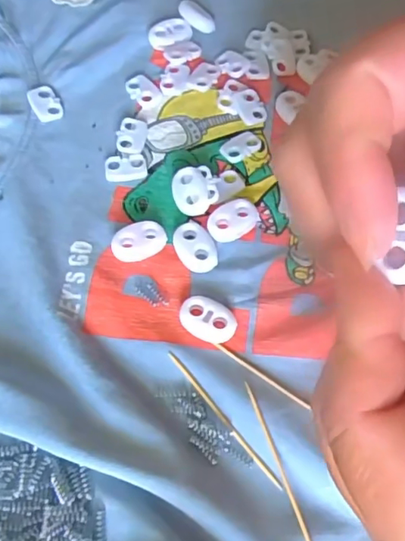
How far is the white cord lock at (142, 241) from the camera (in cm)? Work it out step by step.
Edges: (110, 241), (166, 241)
True size ~ 2.3 cm
Apparent size = 166 - 110 = 56 px
Focal length ~ 530 px
Distance = focal length * true size / apparent size = 530 * 2.3 / 56 = 21.8 cm
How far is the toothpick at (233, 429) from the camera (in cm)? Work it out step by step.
Edges: (169, 352), (282, 490)
True size ~ 6.3 cm
Apparent size = sqrt((282 - 169)**2 + (490 - 352)**2) = 178 px
Distance = focal length * true size / apparent size = 530 * 6.3 / 178 = 18.8 cm
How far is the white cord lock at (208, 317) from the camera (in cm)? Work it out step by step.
Edges: (180, 307), (235, 333)
True size ~ 2.3 cm
Apparent size = sqrt((235 - 180)**2 + (333 - 307)**2) = 61 px
Distance = focal length * true size / apparent size = 530 * 2.3 / 61 = 20.0 cm
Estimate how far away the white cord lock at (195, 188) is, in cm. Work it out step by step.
Edges: (195, 167), (195, 216)
True size ~ 2.1 cm
Apparent size = 216 - 167 = 49 px
Distance = focal length * true size / apparent size = 530 * 2.1 / 49 = 22.7 cm
